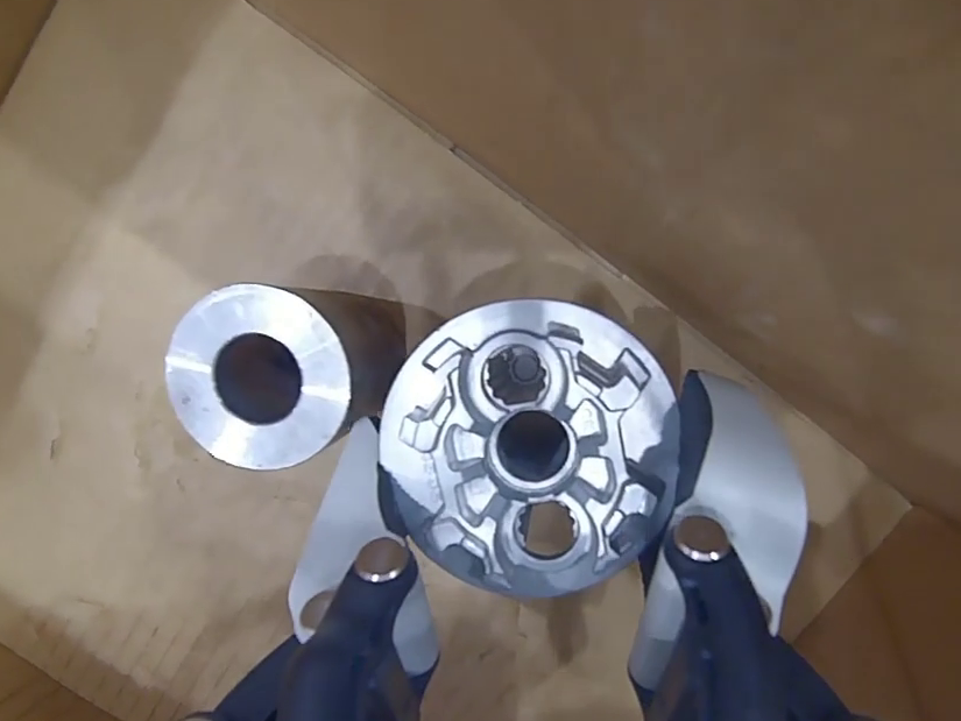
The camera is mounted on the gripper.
<question>Looking from the camera, where would a wedge on the disc at 529,432 stop it from drifting sideways into the tube at 259,376, left or right?</question>
<answer>left</answer>
<question>If the camera rolled a half turn around its lens axis, which side of the image would the tube at 259,376 be on, right or left?</question>
<answer>right</answer>
